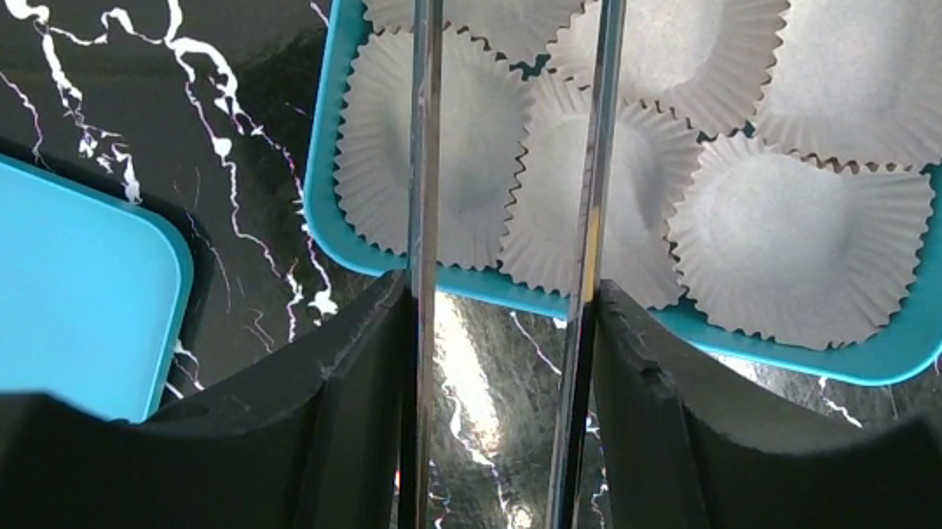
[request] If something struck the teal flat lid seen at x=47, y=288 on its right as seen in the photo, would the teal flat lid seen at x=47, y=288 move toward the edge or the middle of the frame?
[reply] the edge
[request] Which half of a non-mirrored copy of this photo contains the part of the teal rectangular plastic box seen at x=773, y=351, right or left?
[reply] right
